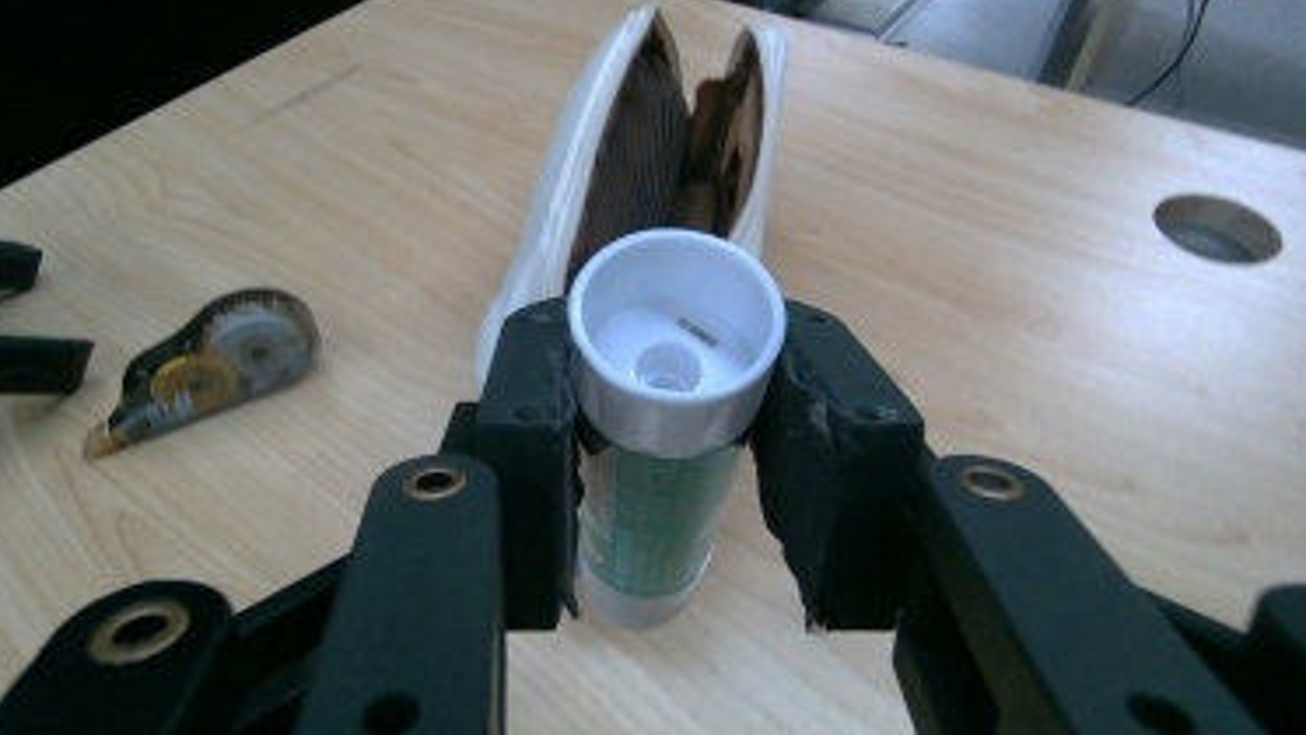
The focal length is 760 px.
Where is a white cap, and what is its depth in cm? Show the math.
Location: (674, 295)
Opposite edges: (675, 232), (675, 456)
Size in pixels = 456 - 232 = 224 px
Real size: about 2.9 cm
Depth = focal length * real size / size in pixels = 760 * 2.9 / 224 = 9.8 cm
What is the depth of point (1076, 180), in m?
0.377
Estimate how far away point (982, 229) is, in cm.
35.8
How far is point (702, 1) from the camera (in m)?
0.535
